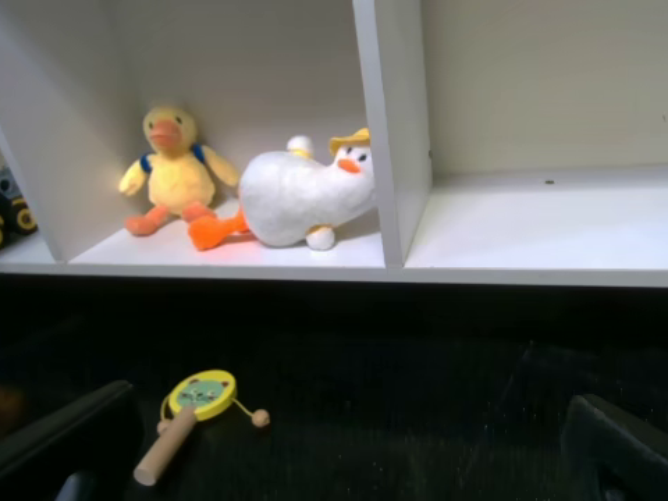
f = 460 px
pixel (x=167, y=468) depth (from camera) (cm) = 31.0
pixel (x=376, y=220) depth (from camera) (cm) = 38.9
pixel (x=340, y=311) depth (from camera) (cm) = 44.9
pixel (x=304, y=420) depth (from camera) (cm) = 32.8
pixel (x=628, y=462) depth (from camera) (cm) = 7.5
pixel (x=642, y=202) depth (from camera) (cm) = 35.4
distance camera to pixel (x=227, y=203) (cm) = 49.3
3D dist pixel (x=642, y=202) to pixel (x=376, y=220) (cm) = 21.6
